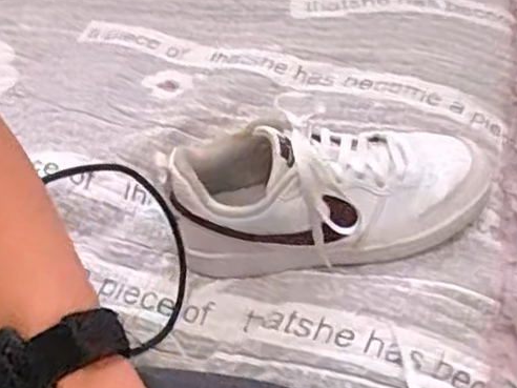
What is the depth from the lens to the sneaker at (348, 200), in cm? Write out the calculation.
Opposite edges: (171, 206), (491, 171)
True size parallel to the image plane ~ 23.3 cm
Size in the image = sqrt((491 - 171)**2 + (206 - 171)**2) = 322 px
Focal length ~ 720 px
Depth = focal length * true size / size in the image = 720 * 23.3 / 322 = 52.1 cm
